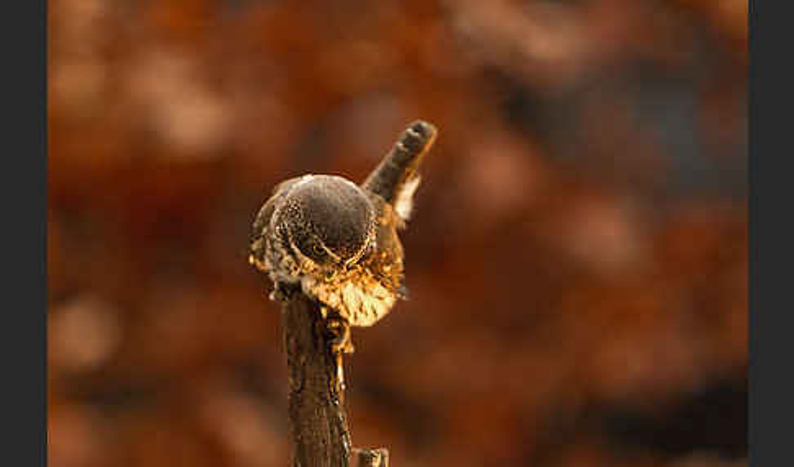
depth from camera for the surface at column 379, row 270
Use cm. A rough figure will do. 93 cm
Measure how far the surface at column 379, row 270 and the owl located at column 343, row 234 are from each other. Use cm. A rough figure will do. 8 cm
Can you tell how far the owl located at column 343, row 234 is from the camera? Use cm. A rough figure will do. 85 cm
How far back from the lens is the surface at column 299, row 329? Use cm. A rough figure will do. 92 cm
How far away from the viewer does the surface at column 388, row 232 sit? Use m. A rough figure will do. 0.94 m
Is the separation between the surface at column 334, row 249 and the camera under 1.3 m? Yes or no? yes
